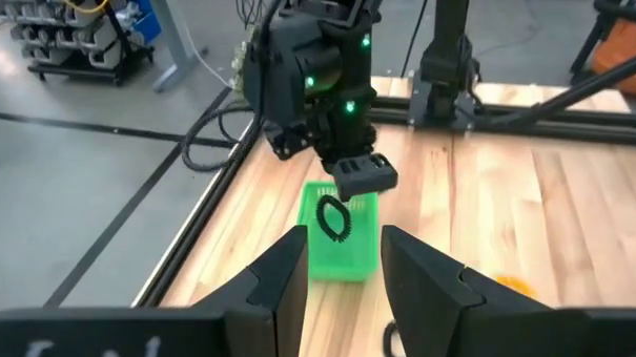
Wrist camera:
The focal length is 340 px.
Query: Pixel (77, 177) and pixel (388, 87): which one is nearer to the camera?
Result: pixel (388, 87)
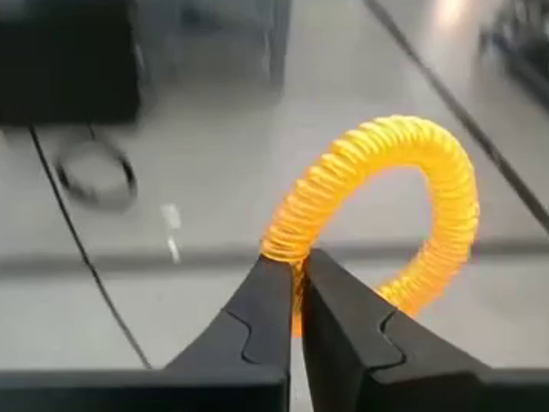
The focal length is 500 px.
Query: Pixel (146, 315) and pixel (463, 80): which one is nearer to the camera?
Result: pixel (146, 315)
